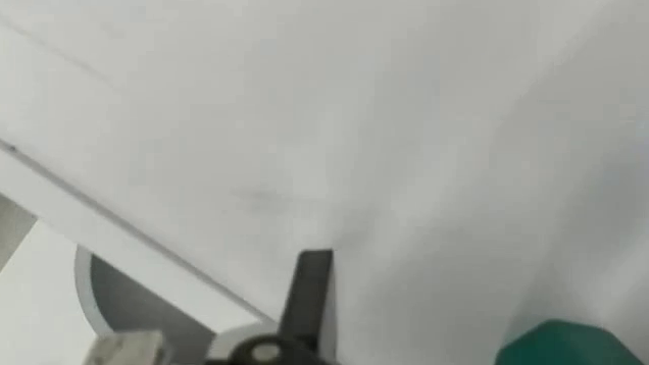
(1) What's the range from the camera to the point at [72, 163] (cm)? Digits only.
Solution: 17.1
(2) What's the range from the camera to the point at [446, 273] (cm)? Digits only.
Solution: 17.5
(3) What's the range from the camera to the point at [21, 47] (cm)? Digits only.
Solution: 16.7
